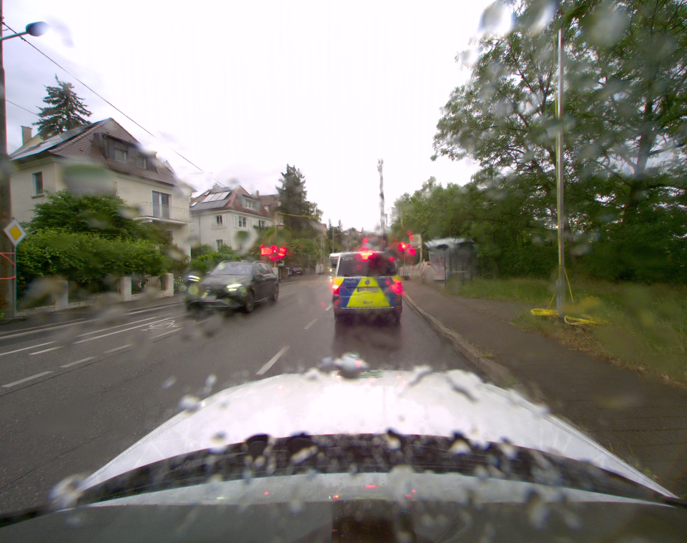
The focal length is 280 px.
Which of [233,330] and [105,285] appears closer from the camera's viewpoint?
[233,330]

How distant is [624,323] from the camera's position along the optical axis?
166 inches

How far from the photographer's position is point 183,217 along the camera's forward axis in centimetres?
2444

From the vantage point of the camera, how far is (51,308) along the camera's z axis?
31.4 feet

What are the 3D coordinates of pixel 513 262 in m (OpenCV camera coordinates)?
(10.48, -0.52, 16.52)

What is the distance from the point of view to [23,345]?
6.01m

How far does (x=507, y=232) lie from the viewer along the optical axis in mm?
17699

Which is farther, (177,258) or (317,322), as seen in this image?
(177,258)

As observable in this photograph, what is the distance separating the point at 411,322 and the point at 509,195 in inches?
307

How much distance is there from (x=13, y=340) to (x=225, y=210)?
1201 inches

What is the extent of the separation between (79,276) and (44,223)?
6867mm

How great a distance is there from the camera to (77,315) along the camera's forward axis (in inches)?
355

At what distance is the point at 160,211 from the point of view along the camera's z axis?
2298cm

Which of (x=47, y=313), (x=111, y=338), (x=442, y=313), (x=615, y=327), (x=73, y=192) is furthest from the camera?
(x=73, y=192)

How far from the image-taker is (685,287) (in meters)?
8.59

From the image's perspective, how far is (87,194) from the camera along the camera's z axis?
1502cm

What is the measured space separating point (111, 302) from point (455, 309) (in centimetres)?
1314

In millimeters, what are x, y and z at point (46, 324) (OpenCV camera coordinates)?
(-7786, 1378, 7705)

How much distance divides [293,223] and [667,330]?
50.9 metres

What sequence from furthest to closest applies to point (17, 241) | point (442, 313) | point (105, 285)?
point (105, 285) → point (17, 241) → point (442, 313)

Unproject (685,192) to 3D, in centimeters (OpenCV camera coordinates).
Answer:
(1277, -288, 967)

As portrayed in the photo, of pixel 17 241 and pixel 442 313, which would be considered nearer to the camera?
pixel 442 313

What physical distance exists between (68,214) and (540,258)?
24740mm
